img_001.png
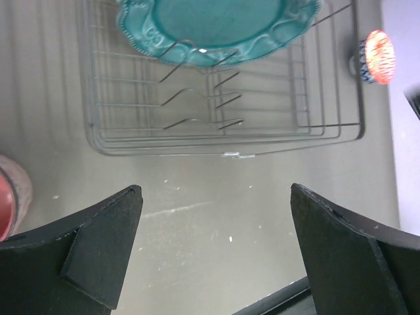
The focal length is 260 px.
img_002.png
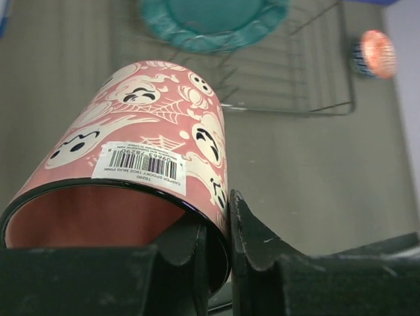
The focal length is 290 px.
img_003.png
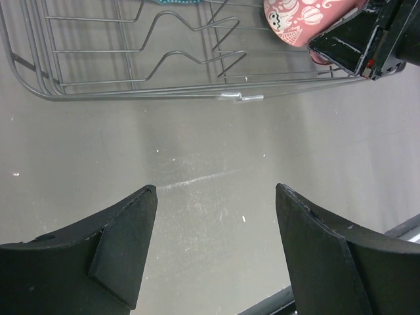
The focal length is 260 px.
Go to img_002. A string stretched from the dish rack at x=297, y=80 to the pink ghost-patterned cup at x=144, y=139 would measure 564 mm.
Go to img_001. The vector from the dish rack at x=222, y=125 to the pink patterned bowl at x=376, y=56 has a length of 428 mm.
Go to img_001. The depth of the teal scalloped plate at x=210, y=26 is 293 mm.
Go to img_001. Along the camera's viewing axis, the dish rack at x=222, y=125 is 401 mm out.
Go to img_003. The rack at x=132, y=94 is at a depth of 274 mm.
